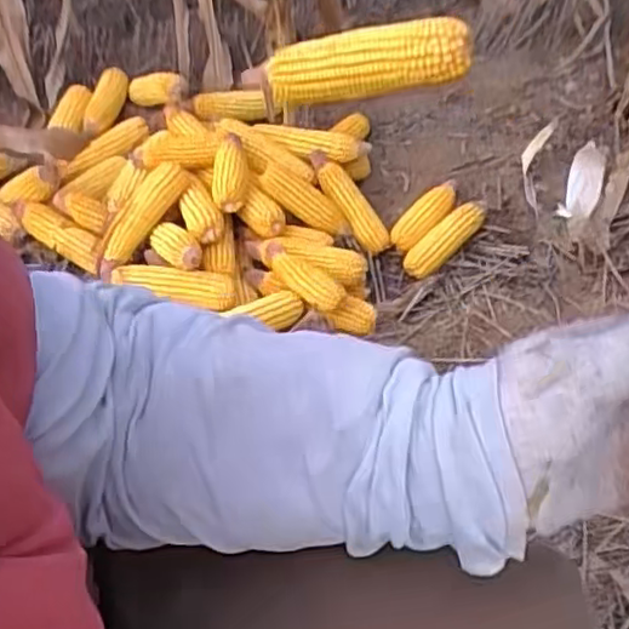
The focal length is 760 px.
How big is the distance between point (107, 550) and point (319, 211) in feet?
2.773

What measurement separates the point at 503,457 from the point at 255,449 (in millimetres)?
113

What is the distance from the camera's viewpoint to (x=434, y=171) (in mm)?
1296

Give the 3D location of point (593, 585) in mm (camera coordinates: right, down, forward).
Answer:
(321, 312, 869)

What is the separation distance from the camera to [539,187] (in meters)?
1.282

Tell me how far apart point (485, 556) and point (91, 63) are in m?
1.459

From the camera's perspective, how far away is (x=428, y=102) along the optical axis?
4.613 feet

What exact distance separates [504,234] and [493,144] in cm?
20.4

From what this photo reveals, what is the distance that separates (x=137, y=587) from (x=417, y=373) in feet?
0.646

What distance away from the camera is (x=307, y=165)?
121.0cm

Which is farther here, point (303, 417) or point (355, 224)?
point (355, 224)

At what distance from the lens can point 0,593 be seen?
0.227 meters

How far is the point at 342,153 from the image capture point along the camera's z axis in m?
1.212

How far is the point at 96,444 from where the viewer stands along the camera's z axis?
0.362 meters

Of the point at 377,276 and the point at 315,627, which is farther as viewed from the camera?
the point at 377,276

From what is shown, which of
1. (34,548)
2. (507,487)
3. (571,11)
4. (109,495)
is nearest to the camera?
(34,548)

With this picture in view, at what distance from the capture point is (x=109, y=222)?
1.155 metres

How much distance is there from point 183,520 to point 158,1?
164.7cm

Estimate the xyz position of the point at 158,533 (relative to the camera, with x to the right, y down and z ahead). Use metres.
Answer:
(-0.079, 0.111, 0.384)

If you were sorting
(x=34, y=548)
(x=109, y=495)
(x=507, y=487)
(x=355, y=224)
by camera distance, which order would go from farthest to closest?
(x=355, y=224) > (x=109, y=495) > (x=507, y=487) > (x=34, y=548)

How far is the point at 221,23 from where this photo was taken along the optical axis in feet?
5.336

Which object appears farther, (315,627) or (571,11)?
(571,11)

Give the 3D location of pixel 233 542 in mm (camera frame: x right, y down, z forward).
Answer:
(-40, 113, 378)
